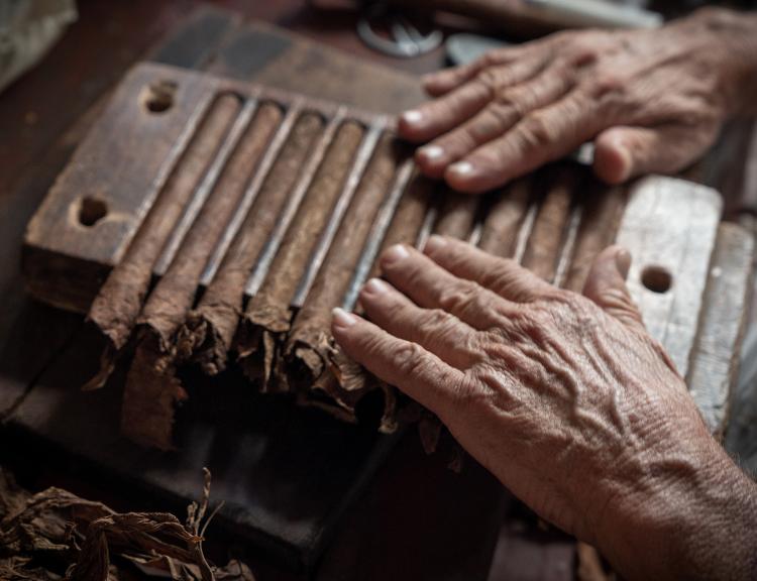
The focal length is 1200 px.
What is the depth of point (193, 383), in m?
0.48
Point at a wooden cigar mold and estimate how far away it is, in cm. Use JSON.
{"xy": [306, 240], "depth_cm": 48.2}
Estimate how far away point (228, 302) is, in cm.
45.8
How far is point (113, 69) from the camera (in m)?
0.62
